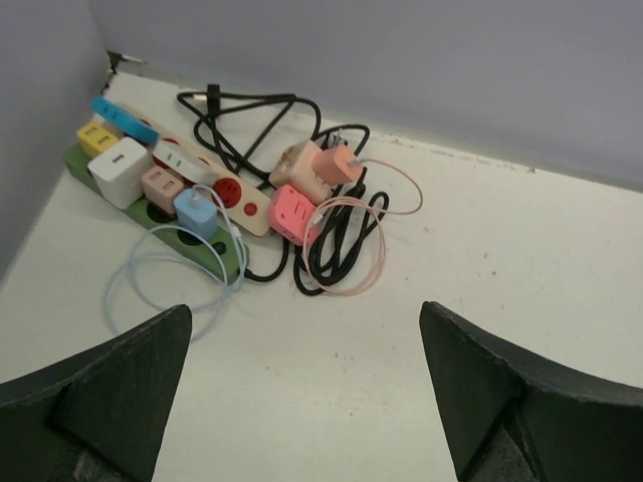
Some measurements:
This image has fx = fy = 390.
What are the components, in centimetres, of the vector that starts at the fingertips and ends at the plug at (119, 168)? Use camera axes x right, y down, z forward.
(-20.3, -10.1, 24.4)
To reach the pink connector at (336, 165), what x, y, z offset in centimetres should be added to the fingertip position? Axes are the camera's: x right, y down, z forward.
(1.7, -11.2, 28.4)
